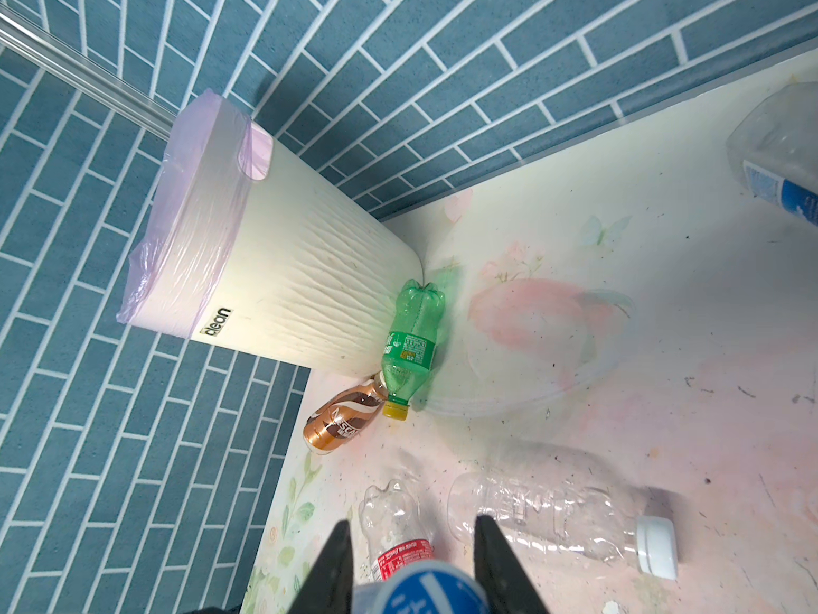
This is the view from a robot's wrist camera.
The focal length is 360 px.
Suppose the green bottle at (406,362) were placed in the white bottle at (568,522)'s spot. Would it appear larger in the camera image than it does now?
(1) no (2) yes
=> 2
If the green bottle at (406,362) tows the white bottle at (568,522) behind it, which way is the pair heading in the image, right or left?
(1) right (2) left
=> 2
